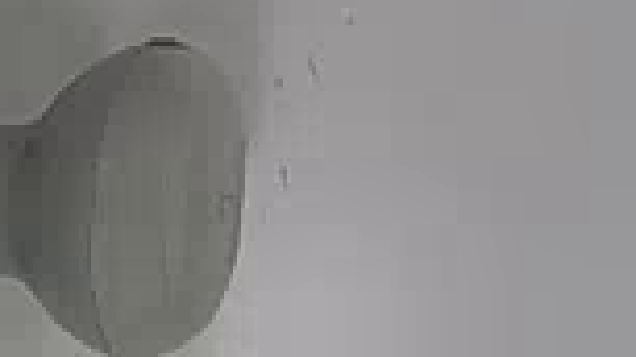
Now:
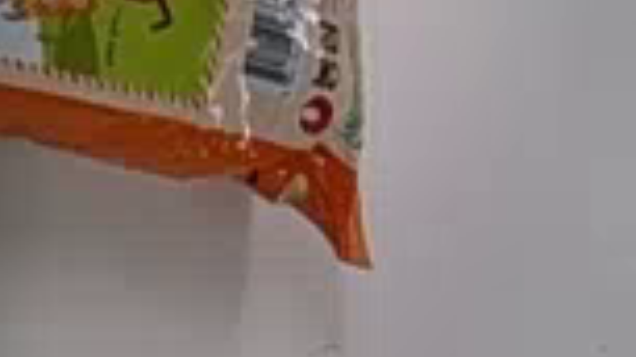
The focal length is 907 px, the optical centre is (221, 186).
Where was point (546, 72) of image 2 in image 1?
out of view
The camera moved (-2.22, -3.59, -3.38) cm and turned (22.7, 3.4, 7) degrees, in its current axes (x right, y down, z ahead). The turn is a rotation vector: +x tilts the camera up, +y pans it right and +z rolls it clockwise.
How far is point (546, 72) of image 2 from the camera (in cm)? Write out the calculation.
Same point in image 1: out of view, so can't triangulate
Depth by eye ≈ 42.1 cm
